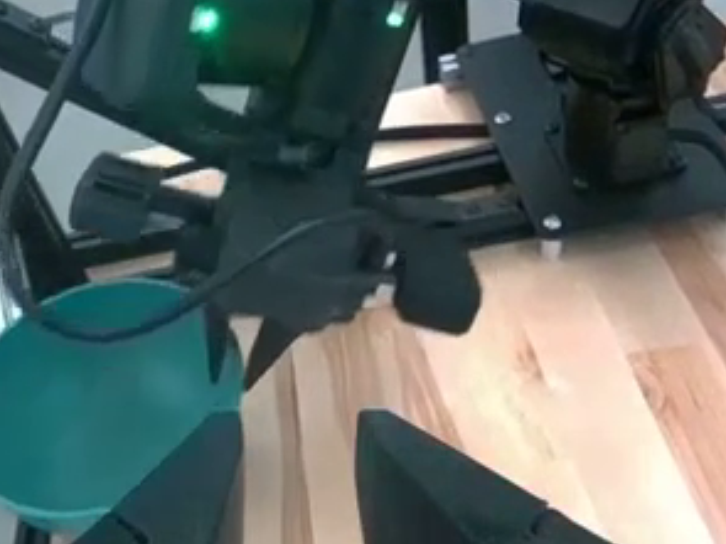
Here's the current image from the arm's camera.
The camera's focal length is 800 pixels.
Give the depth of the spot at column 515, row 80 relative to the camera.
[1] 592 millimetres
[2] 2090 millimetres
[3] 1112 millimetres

1

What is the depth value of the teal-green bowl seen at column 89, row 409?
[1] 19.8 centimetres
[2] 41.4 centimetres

2

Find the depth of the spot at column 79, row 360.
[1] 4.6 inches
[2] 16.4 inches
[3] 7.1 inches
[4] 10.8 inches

2

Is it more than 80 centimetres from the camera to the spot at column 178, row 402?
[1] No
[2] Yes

1

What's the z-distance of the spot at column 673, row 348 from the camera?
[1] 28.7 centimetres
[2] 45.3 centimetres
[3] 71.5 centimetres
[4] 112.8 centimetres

2

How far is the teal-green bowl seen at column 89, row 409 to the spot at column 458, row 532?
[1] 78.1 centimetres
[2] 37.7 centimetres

2

